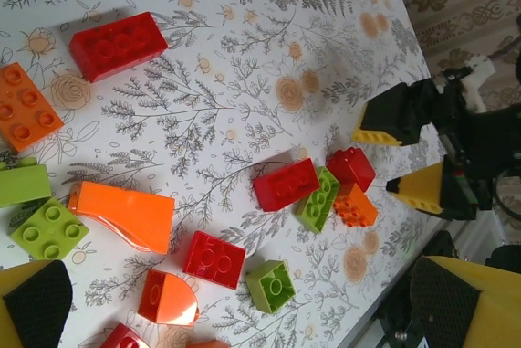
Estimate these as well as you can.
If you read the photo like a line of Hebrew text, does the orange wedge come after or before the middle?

after

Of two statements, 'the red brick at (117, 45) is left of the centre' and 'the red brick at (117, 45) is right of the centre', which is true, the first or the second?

the first

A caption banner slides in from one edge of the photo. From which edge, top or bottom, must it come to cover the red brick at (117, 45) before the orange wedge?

top

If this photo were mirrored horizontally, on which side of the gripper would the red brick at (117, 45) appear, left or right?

right

